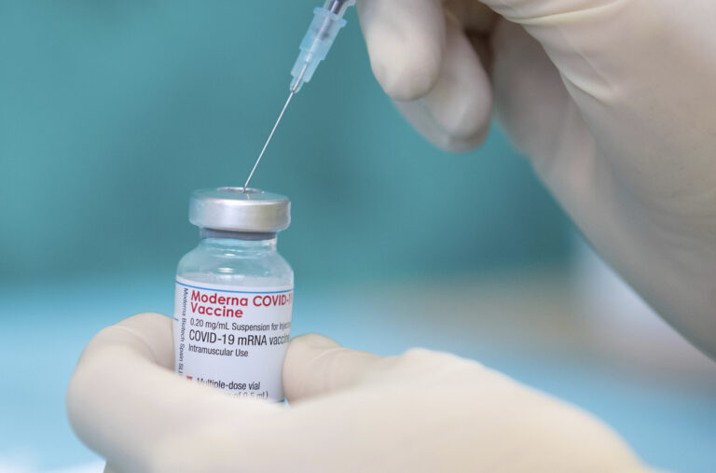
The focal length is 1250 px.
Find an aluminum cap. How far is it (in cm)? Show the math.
Location: (239, 210)
Opposite edges: (189, 206), (290, 213)
Apparent size = √((290 - 189)² + (213 - 206)²) = 101 px
True size ≈ 2.0 cm
Depth = focal length · true size / apparent size = 1250 · 2.0 / 101 = 24.8 cm
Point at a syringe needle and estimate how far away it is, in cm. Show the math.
Location: (268, 141)
Opposite edges: (243, 190), (293, 91)
Apparent size = √((293 - 243)² + (190 - 91)²) = 111 px
True size ≈ 2.4 cm
Depth = focal length · true size / apparent size = 1250 · 2.4 / 111 = 27.0 cm
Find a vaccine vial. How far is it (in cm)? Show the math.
Location: (235, 294)
Opposite edges: (231, 393), (237, 187)
Apparent size = √((237 - 231)² + (393 - 187)²) = 206 px
True size ≈ 4.1 cm
Depth = focal length · true size / apparent size = 1250 · 4.1 / 206 = 24.9 cm
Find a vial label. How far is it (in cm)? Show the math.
Location: (232, 337)
Opposite edges: (174, 299), (282, 368)
Apparent size = √((282 - 174)² + (368 - 299)²) = 128 px
True size ≈ 2.5 cm
Depth = focal length · true size / apparent size = 1250 · 2.5 / 128 = 24.4 cm
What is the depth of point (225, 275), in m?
0.26
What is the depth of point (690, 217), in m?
0.29
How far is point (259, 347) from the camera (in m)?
0.25
